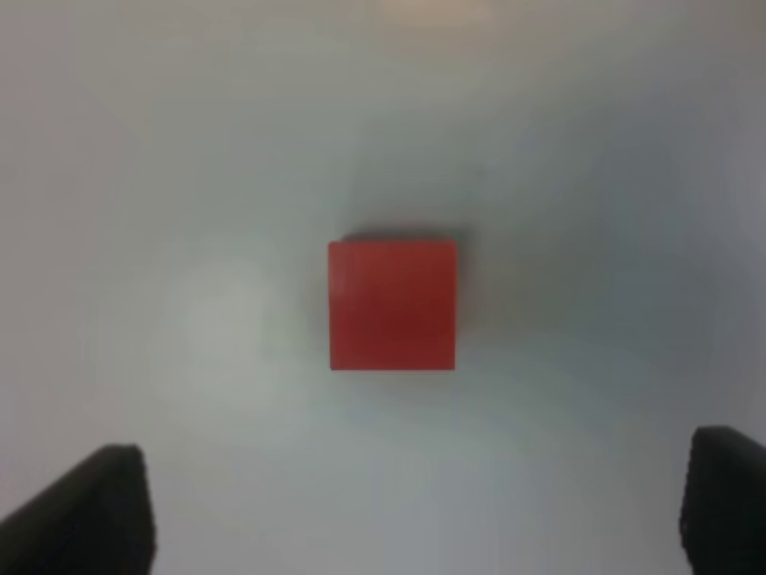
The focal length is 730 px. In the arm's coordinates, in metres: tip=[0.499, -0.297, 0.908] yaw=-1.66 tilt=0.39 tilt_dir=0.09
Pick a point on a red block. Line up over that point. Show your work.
Red block: at (391, 288)
Spot straight below the gripper: (407, 380)
Error right in the picture ~ -0.005 m
Error up in the picture ~ 0.029 m
Picture right, in the arm's axes = (cos(yaw), sin(yaw)) = (cos(-1.66), sin(-1.66)) = (-0.089, -0.996)
Picture up, in the arm's axes = (-sin(yaw), cos(yaw)) = (0.996, -0.089)
Move = error right * picture right + error up * picture up = -0.005 * (-0.089, -0.996) + 0.029 * (0.996, -0.089) = (0.029, 0.002) m
Target = tip + move = (0.499, -0.297) + (0.029, 0.002) = (0.528, -0.295) m
Distance to move = sqrt(0.029**2 + 0.002**2) = 0.029 m
Lined up to begin with (within 0.02 m)? 0.029 >= 0.02, so no
